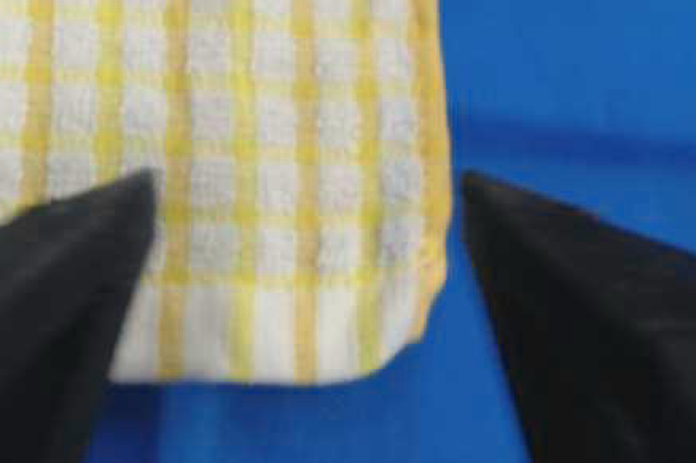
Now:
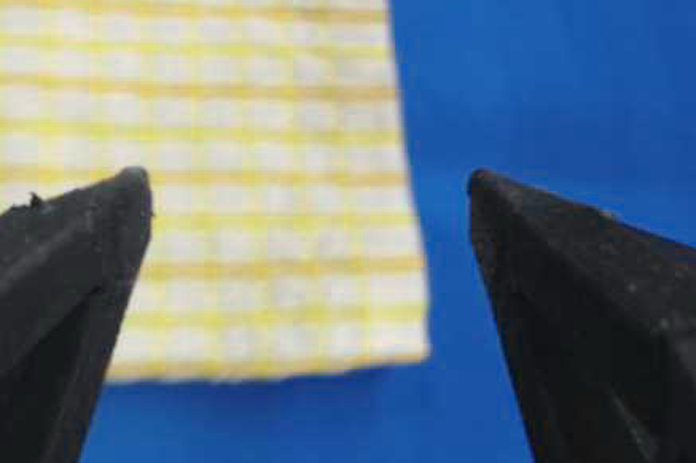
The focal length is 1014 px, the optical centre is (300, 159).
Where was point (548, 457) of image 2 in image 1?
on the gripper
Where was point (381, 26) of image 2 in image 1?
out of view
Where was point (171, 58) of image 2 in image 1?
out of view
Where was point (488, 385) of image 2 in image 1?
out of view
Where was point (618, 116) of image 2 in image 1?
out of view
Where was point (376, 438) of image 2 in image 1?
out of view
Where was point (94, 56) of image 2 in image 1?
out of view
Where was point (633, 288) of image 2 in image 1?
on the gripper
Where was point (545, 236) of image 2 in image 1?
on the gripper
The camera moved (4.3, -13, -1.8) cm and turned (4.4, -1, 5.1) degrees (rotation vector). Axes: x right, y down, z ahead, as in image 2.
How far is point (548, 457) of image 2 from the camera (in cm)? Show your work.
Match in image 1: it moves with the camera, so can't triangulate
Depth by eye ≈ 12.7 cm
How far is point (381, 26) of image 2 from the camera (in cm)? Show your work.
Match in image 1: out of view, so can't triangulate
Depth by eye ≈ 29.5 cm
